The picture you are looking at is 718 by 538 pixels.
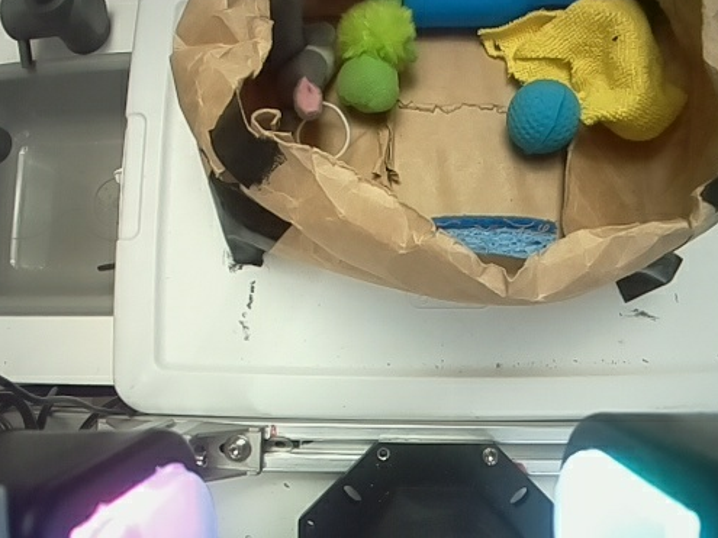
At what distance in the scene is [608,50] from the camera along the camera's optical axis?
0.259 metres

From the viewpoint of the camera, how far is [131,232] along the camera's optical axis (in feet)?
0.985

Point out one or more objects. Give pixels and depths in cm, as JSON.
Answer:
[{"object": "black mount", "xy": [417, 521], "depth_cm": 21.2}]

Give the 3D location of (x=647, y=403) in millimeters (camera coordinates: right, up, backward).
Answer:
(170, -79, -270)

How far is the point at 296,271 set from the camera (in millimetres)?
293

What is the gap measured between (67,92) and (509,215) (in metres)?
0.327

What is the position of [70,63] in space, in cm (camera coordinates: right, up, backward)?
(-20.8, 14.9, -33.7)

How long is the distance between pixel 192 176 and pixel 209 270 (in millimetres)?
62

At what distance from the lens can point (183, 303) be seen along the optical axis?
0.963ft

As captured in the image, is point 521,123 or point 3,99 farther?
point 3,99

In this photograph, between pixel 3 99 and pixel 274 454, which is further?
pixel 3 99

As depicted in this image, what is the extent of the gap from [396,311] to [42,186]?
11.60 inches

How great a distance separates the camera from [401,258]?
174 millimetres

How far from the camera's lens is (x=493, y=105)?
0.968 feet

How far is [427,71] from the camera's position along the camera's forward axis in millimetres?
302

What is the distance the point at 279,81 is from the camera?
0.926 feet

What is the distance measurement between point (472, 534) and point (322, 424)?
0.111m

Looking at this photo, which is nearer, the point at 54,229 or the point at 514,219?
the point at 514,219
